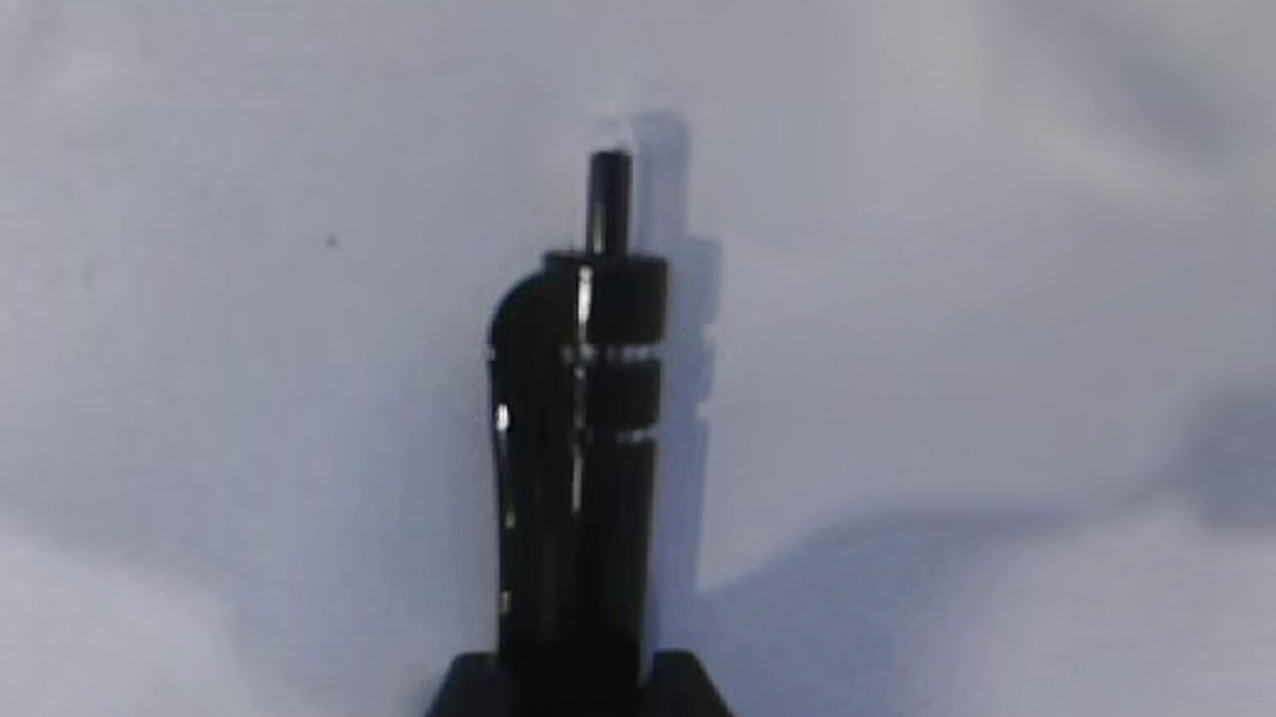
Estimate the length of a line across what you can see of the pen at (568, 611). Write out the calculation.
True size ≈ 1.3 cm
Endpoints: (501, 608), (644, 616)
Size in pixels = √((644 − 501)² + (616 − 608)²) = 143 px
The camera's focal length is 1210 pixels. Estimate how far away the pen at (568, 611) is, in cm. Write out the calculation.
Distance from the camera = focal length × true size ÷ size in pixels = 1210 × 1.3 ÷ 143 = 11.0 cm
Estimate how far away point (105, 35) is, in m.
0.110
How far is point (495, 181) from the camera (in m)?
0.111
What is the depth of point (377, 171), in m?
0.111
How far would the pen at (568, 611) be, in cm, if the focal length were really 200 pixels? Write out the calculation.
Distance from the camera = focal length × true size ÷ size in pixels = 200 × 1.3 ÷ 143 = 1.8 cm
